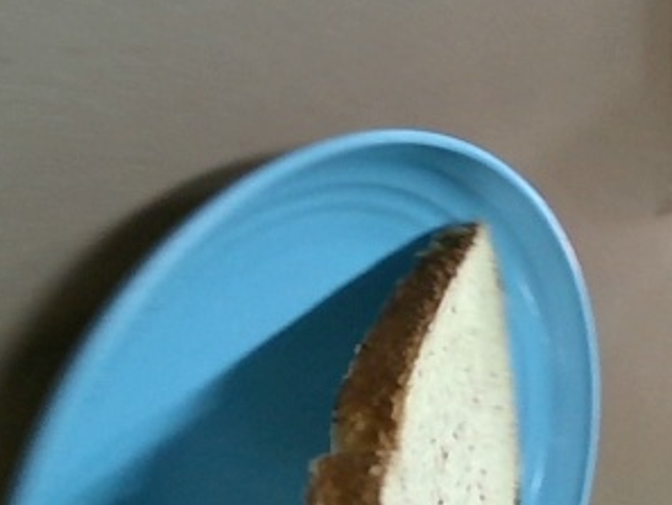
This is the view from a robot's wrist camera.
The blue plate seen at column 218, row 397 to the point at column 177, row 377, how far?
1.3 centimetres
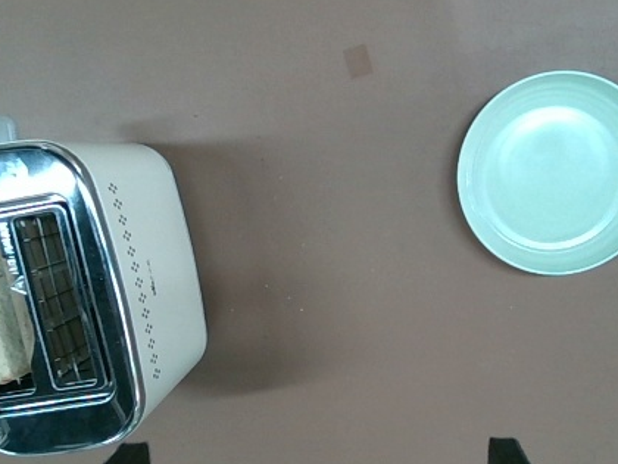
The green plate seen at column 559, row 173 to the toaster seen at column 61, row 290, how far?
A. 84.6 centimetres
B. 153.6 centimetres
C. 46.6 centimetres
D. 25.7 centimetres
C
